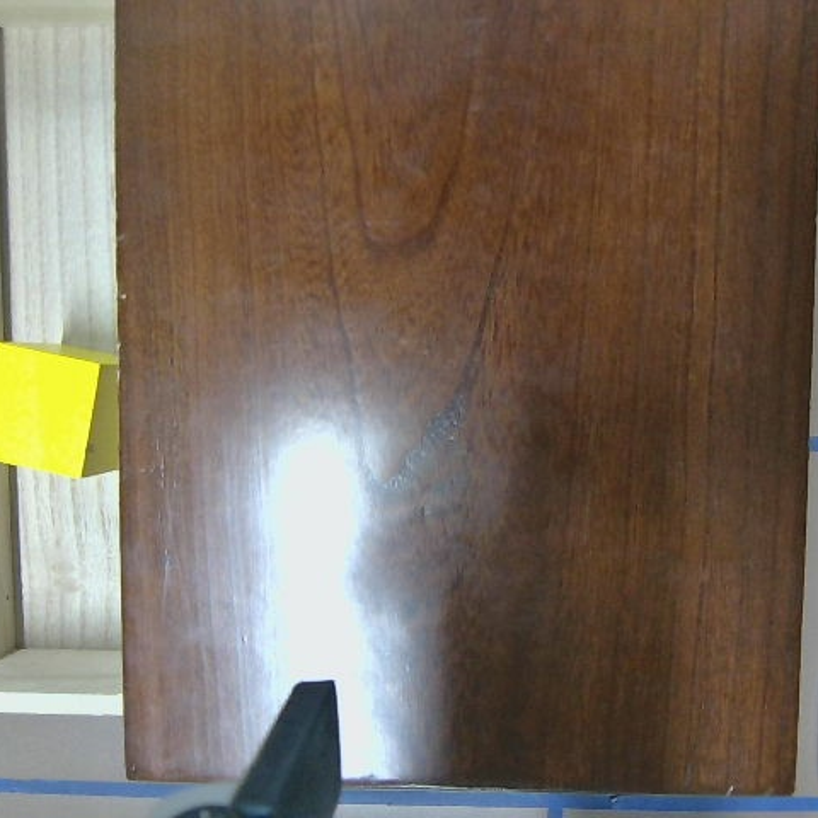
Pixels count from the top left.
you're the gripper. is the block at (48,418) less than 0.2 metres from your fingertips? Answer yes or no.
No.
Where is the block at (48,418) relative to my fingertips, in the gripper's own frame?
Left by 0.209 metres, up by 0.035 metres and forward by 0.175 metres.
